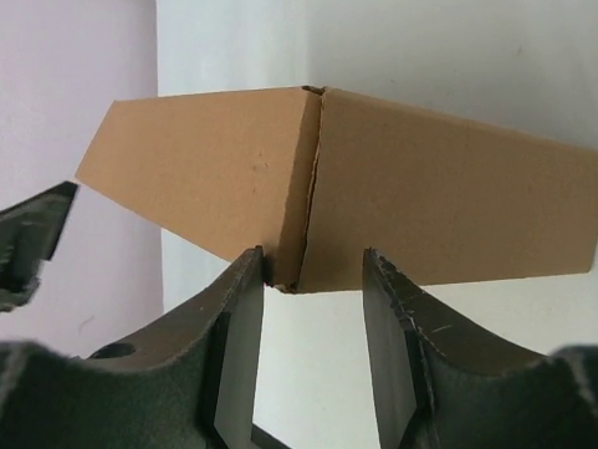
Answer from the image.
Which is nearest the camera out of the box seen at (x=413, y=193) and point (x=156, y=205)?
box seen at (x=413, y=193)
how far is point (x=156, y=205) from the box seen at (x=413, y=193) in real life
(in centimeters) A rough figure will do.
13
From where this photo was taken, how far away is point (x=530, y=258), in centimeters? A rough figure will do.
21
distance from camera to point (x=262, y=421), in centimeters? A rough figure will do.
56
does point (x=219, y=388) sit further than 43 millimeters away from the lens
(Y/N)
Y
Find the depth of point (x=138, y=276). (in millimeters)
884
